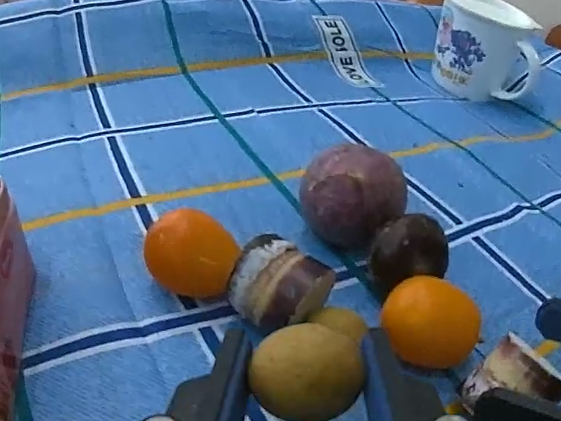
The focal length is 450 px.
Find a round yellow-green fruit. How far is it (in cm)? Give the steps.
Location: (304, 371)
Edge pixels: (256, 348), (356, 398)
Apparent size = √((356 − 256)² + (398 − 348)²) = 112 px
Real size ≈ 2.7 cm
Depth = focal length × real size / apparent size = 450 × 2.7 / 112 = 10.8 cm
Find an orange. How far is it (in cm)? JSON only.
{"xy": [428, 317], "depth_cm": 15.9}
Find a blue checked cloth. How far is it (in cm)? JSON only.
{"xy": [114, 109], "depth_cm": 29.3}
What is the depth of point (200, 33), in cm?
35.6
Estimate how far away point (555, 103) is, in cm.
40.9
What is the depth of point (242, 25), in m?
0.370
